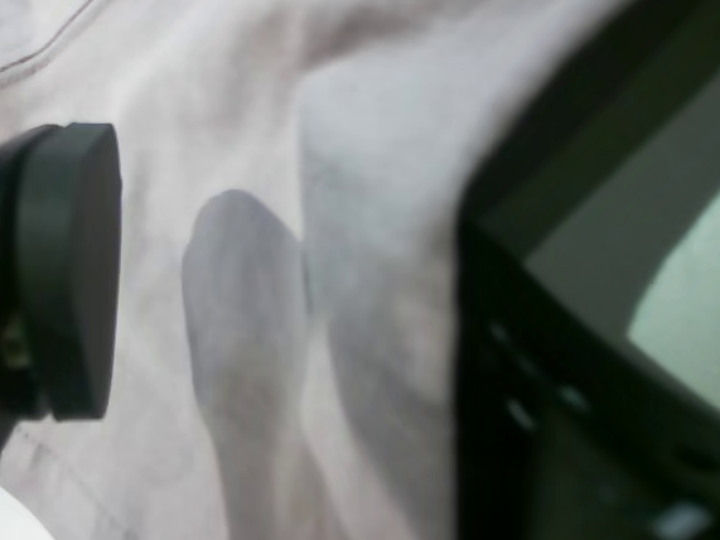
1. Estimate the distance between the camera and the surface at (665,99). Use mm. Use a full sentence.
From where the picture was taken, the surface at (665,99) is about 93 mm away.
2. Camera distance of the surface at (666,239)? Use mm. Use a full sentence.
The z-distance from the camera to the surface at (666,239) is 94 mm.
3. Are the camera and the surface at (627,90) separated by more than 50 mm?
Yes.
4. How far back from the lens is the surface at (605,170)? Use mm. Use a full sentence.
The distance between the lens and the surface at (605,170) is 95 mm.
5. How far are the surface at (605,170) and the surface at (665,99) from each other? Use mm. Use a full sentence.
A straight line from the surface at (605,170) to the surface at (665,99) would be 11 mm long.
